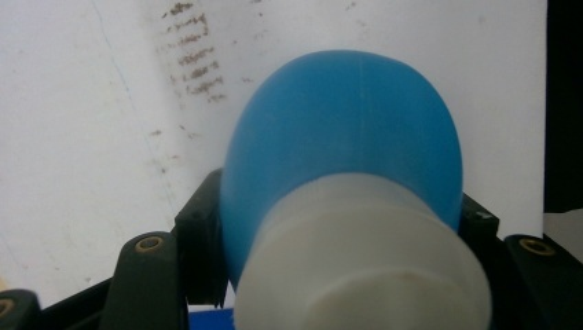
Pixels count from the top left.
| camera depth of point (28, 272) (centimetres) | 29.6 |
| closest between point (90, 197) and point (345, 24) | point (345, 24) |
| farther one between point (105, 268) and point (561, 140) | point (105, 268) |
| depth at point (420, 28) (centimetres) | 20.1 |
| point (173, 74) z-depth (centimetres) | 22.5 |
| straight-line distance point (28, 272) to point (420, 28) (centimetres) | 41.4 |
